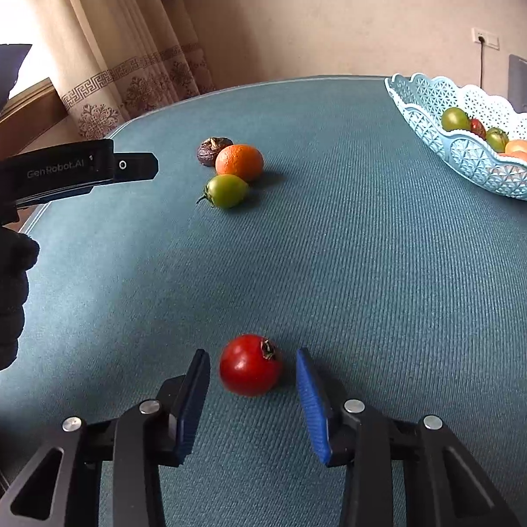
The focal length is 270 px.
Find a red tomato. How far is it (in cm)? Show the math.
Pixel: (251, 365)
Edge pixels: (219, 365), (282, 365)
Apparent span = 282 - 219 = 63 px
True span: about 2.8 cm
Distance = focal length * true span / apparent span = 270 * 2.8 / 63 = 12.0 cm
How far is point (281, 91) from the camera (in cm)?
37.6
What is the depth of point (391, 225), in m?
0.155
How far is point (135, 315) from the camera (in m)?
0.171
